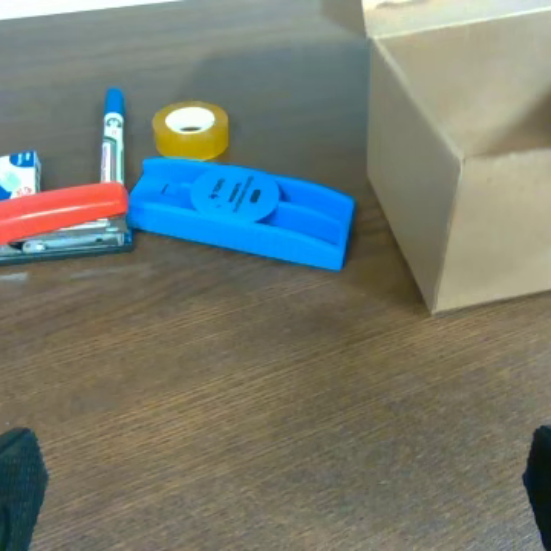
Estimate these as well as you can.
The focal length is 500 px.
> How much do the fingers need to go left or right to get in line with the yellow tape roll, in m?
Left by 0.074 metres.
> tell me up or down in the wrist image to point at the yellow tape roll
Up.
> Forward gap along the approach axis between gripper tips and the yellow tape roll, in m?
0.305 metres.
